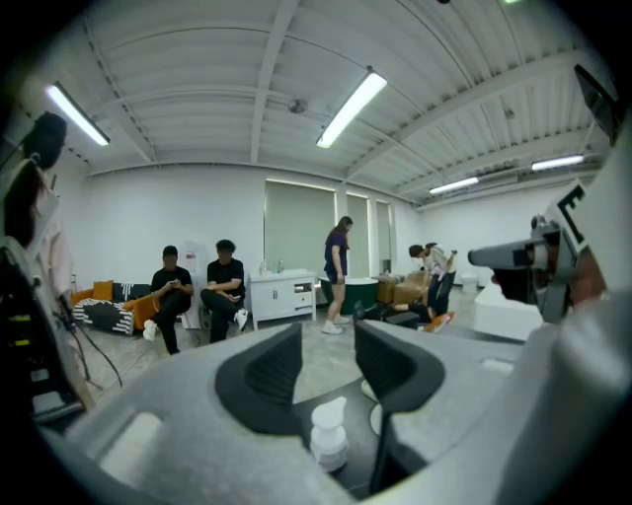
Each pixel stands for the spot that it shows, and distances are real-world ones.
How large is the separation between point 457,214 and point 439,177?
5.847ft

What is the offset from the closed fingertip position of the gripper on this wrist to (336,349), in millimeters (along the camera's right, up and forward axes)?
(128, -1072, 1332)

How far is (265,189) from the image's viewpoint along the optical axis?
2512 millimetres

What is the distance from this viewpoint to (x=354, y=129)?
5.951ft

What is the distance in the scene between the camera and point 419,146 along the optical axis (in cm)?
201.3

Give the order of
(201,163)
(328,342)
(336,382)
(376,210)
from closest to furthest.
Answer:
(336,382) → (328,342) → (201,163) → (376,210)

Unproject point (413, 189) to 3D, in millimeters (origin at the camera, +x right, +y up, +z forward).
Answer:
(2229, 1426, 3282)

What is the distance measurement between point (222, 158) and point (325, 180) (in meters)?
2.03

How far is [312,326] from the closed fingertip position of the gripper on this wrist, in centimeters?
216.5

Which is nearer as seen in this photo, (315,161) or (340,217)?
(315,161)

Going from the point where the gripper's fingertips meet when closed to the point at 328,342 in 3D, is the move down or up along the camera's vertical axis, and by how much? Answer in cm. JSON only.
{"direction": "down", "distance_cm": 107.7}

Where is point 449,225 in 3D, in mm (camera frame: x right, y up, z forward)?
(3851, 659, 3762)

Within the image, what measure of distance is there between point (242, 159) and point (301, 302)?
2514mm

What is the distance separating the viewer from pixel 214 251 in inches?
81.41

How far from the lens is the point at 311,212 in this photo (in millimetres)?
2942

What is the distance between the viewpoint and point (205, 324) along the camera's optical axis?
1.64 meters

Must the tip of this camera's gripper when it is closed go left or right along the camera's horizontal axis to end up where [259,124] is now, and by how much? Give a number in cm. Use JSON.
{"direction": "left", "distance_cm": 79.0}

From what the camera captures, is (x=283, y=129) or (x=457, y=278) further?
(x=457, y=278)

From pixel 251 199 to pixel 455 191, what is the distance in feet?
16.98

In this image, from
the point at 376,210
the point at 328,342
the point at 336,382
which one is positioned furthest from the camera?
the point at 376,210

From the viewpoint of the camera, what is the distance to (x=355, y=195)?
3.47m

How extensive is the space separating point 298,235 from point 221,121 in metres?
2.18

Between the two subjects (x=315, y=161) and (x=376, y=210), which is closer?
(x=315, y=161)

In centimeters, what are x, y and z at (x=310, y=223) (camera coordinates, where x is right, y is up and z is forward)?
(-26.0, 46.7, 292.4)

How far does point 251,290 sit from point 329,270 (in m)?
1.07

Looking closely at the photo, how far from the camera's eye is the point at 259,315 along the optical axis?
72.67 inches

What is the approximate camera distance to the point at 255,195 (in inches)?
94.86
